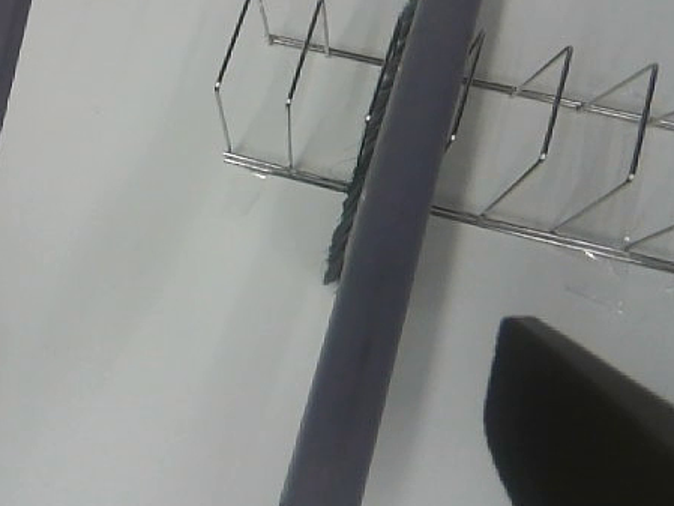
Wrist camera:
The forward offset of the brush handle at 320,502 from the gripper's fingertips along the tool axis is 11 centimeters.
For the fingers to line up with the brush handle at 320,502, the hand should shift 3 centimeters right.
